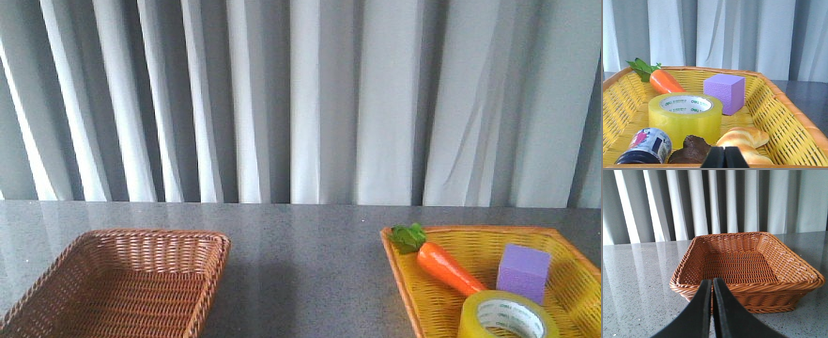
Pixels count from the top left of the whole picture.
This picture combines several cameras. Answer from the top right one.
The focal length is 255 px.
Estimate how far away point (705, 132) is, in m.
0.360
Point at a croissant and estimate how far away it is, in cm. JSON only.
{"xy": [742, 140], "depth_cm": 31.2}
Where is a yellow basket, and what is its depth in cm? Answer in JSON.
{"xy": [808, 130], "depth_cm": 29.9}
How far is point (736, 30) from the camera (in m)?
0.724
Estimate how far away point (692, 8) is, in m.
0.710
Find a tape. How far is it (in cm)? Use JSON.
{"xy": [685, 116], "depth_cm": 34.4}
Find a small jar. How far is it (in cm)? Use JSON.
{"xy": [645, 146], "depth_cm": 26.3}
